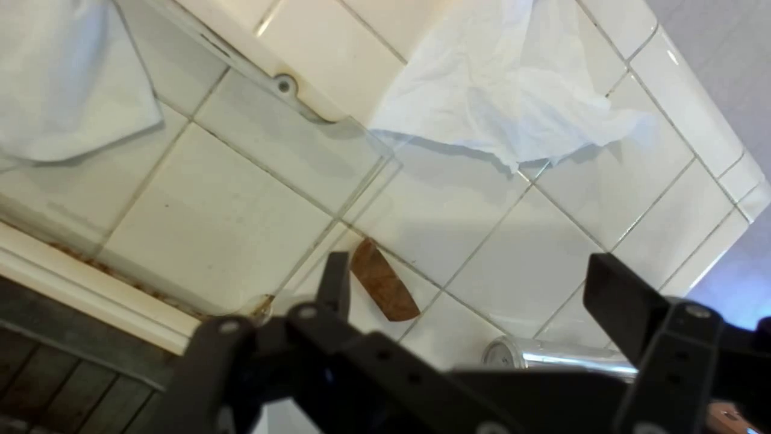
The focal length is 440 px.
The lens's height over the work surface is 29.5 cm.
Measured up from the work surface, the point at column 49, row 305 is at 2.4 cm.
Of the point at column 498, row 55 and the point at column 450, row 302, the point at column 498, row 55 is higher.
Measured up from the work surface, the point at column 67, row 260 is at 2.6 cm.
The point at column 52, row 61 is 1.6 cm above the work surface.
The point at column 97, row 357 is 5.5 cm above the work surface.
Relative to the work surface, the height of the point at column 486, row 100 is 2.9 cm.
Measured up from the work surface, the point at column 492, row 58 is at 2.6 cm.
